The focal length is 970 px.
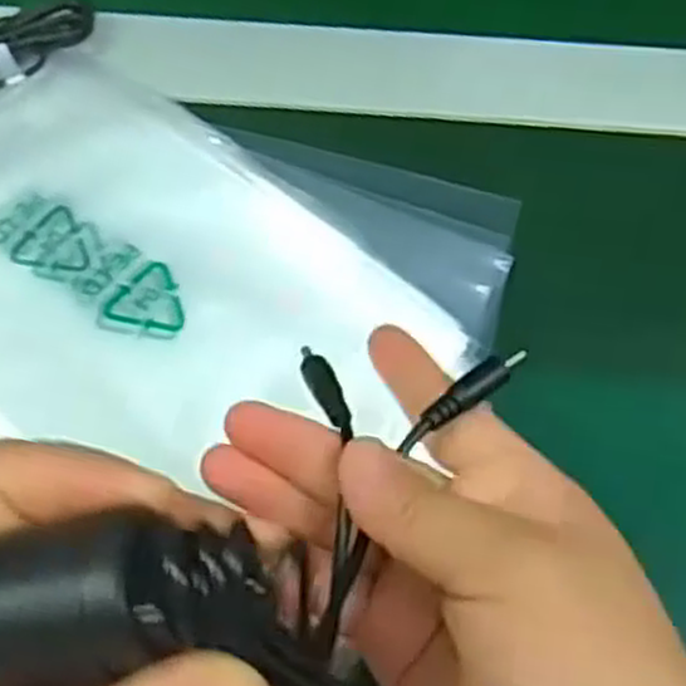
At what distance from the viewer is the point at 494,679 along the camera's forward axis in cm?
22.1

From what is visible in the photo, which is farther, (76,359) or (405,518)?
(76,359)

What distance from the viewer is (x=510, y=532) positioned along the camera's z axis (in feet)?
0.755

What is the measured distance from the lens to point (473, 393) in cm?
26.2

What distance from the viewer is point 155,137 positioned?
388 millimetres

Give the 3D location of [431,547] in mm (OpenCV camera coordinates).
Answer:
(20, 46, 231)

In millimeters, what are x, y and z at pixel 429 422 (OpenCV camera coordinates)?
(22, 20, 261)

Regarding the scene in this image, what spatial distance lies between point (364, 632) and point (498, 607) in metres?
0.046

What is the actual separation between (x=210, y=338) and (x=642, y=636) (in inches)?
7.17

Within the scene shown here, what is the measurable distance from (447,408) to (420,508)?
0.036 m

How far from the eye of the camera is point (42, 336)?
345 mm

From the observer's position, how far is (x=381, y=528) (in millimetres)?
237

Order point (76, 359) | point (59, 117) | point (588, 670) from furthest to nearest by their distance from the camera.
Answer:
point (59, 117), point (76, 359), point (588, 670)

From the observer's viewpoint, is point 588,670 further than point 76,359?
No

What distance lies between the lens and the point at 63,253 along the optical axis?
1.185 feet

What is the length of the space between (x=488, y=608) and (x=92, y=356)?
181 millimetres

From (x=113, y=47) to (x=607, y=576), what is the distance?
32.7 cm

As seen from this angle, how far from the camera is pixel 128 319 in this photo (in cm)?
35.1

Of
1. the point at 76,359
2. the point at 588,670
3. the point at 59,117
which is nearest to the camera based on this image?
the point at 588,670

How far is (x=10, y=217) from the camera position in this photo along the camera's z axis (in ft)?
1.200

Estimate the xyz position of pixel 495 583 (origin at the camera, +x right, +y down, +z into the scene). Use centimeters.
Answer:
(3.3, 5.3, 22.5)

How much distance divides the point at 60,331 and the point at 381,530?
6.47 inches
